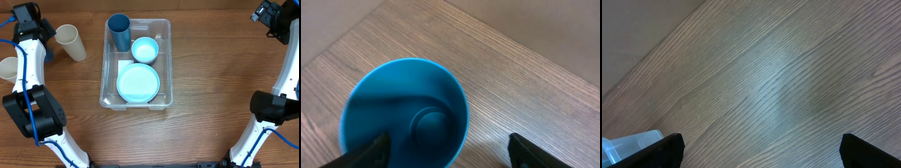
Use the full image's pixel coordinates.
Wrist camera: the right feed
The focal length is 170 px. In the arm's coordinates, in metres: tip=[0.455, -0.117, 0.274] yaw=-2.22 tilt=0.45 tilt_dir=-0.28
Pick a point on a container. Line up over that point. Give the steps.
Container: pixel (620, 143)
Spot straight below the gripper: (781, 97)
Error right in the image ≈ -0.317 m
Error up in the image ≈ -0.091 m
Image right, in the arm's axes = (cos(yaw), sin(yaw)) = (cos(-2.22), sin(-2.22)) = (-0.605, -0.797)
Image up, in the arm's axes = (-sin(yaw), cos(yaw)) = (0.797, -0.605)
Move = error right · image right + error up · image up = -0.317 · (-0.605, -0.797) + (-0.091) · (0.797, -0.605) = (0.119, 0.308) m
Target = tip + move = (0.455, -0.117) + (0.119, 0.308) = (0.574, 0.191) m
Distance to move = √(0.119² + 0.308²) = 0.330 m
Lined up before the move (within 0.02 m)? 0.330 ≥ 0.02, so no
